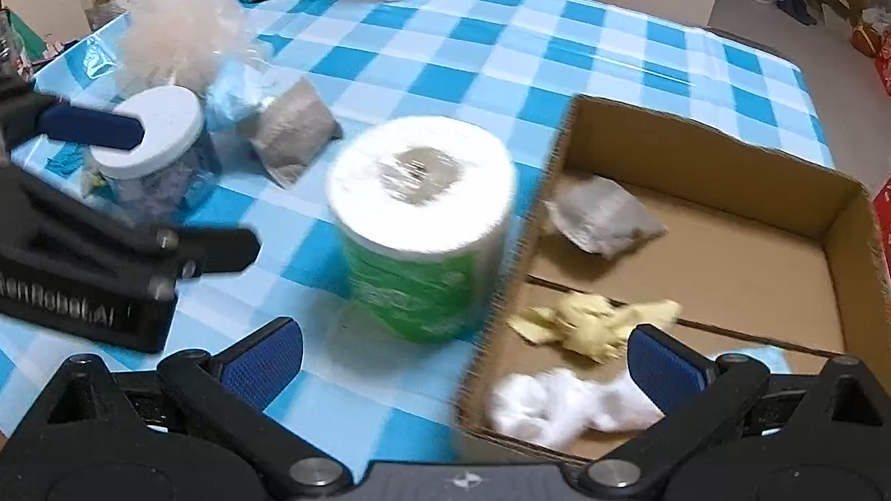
Does the left half of the photo contain less or more of the grey pouch than the right half?
1: less
2: more

1

Which side edge of the image, left or right, would the cardboard box at (849, 211) reach if pushed sideways along the longest route out?
1: left
2: right

1

